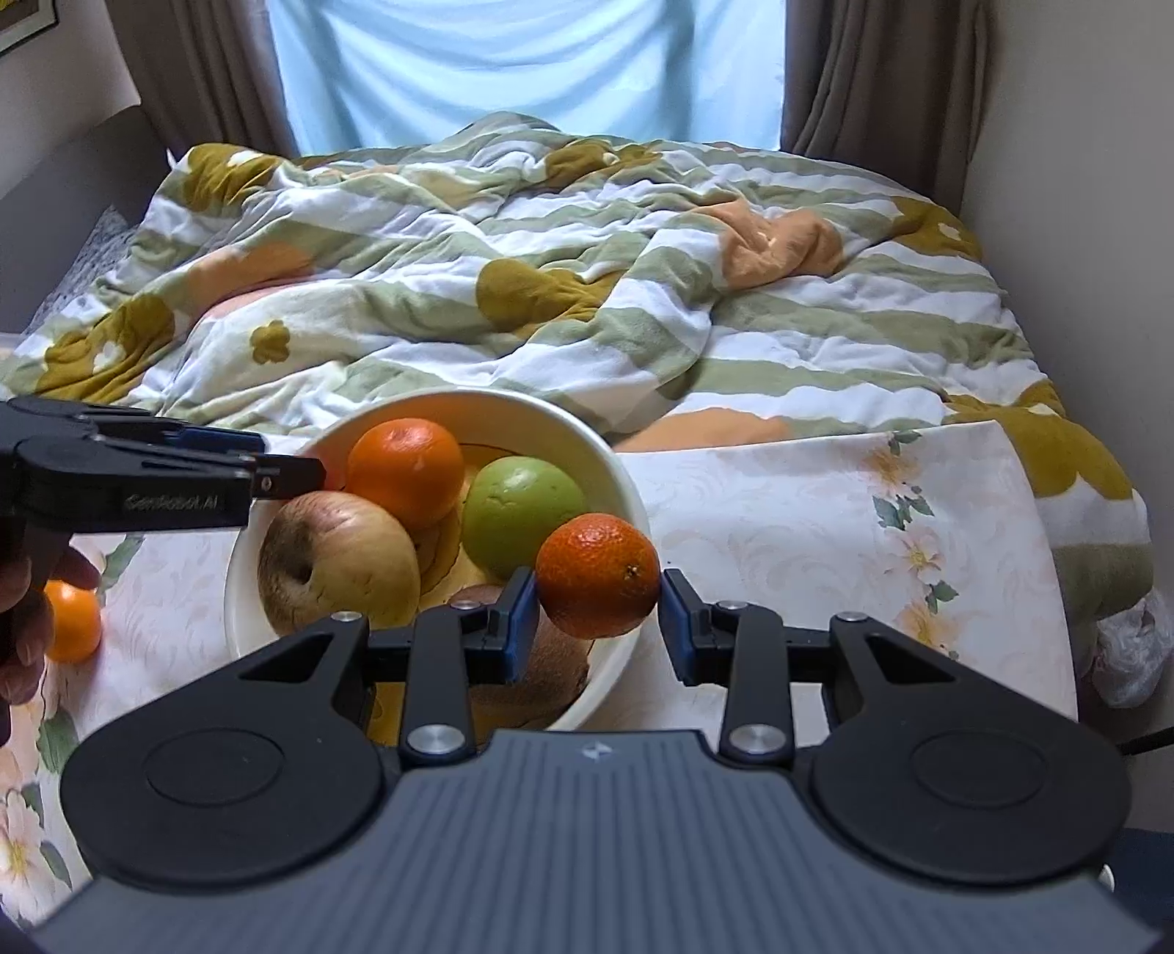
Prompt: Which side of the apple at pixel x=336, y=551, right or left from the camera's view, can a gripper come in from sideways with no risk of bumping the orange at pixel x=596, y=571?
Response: left

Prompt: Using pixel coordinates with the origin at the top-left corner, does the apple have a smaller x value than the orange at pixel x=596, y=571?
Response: yes

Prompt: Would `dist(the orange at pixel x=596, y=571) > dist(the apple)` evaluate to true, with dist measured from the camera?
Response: no

